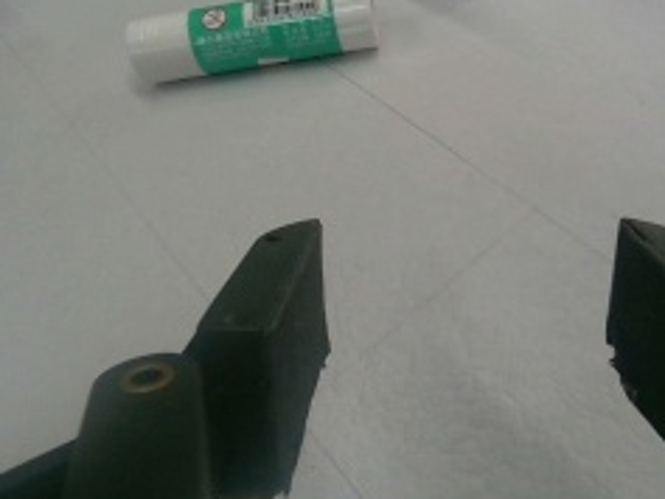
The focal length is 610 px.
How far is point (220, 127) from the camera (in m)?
0.231
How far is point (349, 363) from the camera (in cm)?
16.6
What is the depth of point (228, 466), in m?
0.072
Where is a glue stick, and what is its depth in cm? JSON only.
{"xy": [256, 32], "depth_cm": 23.2}
